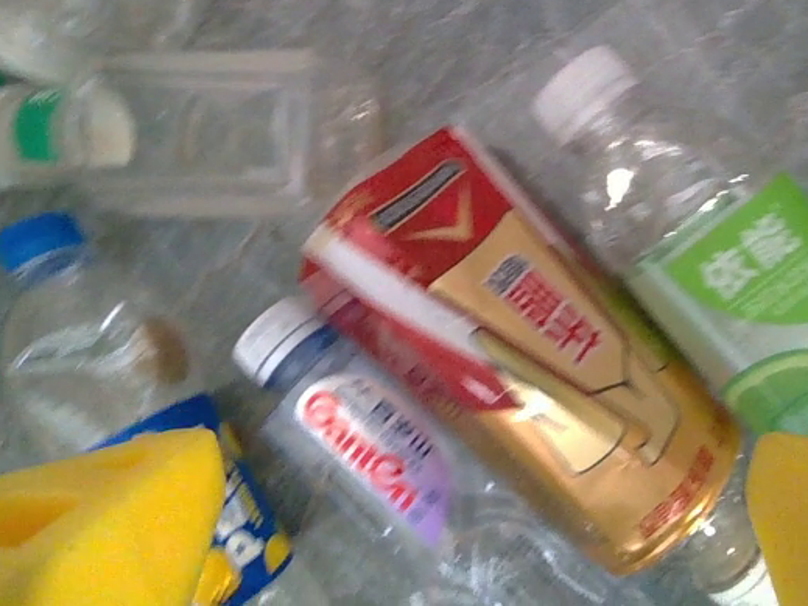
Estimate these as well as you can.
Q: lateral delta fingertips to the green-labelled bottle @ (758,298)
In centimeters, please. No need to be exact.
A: Estimate: 8 centimeters to the right.
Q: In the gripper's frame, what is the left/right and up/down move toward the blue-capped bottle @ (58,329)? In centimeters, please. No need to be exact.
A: To line the gripper up with the blue-capped bottle @ (58,329) in its own frame, it should move 17 centimeters to the left and 7 centimeters down.
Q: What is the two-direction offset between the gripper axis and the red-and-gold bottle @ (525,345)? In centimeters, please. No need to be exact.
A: The in-plane displacement from the gripper axis to the red-and-gold bottle @ (525,345) amounts to 1 centimeter to the right and 3 centimeters down.
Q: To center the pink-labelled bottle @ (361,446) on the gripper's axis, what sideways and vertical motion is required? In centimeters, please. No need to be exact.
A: Move 4 centimeters to the left and 8 centimeters down.
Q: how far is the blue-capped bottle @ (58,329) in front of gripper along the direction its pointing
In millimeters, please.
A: Still 132 millimeters.
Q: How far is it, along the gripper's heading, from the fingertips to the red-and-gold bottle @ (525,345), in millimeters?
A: Estimated 70 millimeters.
